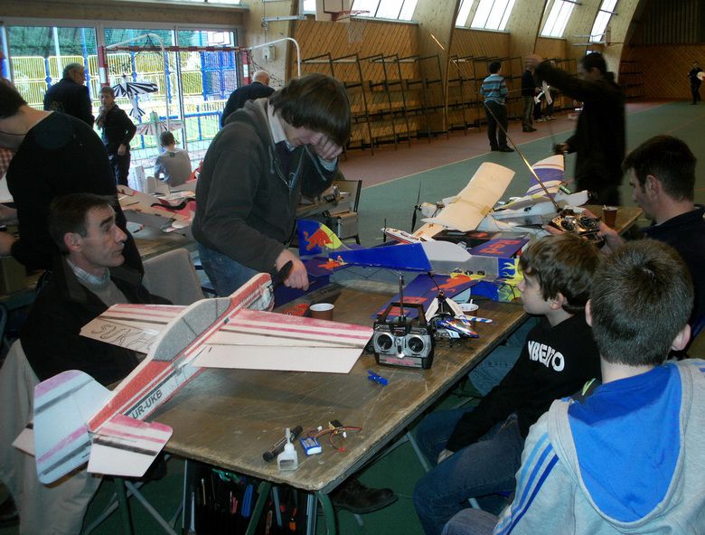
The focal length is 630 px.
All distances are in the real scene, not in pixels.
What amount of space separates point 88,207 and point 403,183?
8.17m

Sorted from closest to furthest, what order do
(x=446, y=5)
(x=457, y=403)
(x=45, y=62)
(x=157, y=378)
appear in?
(x=157, y=378) < (x=457, y=403) < (x=45, y=62) < (x=446, y=5)

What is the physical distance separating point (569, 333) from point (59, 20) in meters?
9.75

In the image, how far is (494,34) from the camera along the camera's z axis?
20688mm

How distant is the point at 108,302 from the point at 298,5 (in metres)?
11.0

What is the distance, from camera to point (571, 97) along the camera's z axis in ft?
16.5

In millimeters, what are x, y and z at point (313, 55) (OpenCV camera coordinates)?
(-882, -4753, 14023)

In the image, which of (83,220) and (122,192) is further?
(122,192)

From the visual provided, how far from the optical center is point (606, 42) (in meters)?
26.9

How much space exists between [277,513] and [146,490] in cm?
113

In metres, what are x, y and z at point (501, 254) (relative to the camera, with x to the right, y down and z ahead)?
(0.71, -0.06, 2.99)

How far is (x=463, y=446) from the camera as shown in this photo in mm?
2186

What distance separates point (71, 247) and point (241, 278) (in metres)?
0.70

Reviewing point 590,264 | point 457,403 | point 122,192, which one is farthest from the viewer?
point 122,192

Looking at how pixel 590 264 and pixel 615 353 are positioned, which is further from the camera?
pixel 590 264

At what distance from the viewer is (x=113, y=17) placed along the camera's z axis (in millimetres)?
10188

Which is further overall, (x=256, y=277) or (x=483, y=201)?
(x=483, y=201)

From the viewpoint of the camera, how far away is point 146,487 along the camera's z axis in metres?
2.97

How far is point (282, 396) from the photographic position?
1.96 m

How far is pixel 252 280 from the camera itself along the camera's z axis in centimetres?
235

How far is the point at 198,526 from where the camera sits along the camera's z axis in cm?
226

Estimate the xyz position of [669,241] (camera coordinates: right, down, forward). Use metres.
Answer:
(1.40, -0.11, 2.77)

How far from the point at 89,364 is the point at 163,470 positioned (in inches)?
29.6
